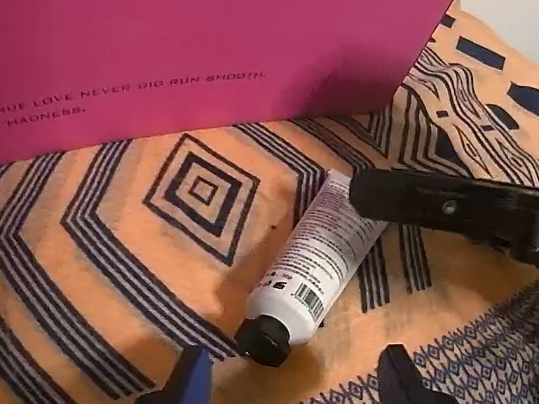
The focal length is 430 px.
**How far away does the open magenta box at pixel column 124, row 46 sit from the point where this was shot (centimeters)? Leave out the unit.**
13.8

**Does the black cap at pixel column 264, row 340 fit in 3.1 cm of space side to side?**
yes

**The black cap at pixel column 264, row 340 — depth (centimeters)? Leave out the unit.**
12.8

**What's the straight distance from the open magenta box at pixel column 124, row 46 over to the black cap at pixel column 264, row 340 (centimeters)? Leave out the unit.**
11.5

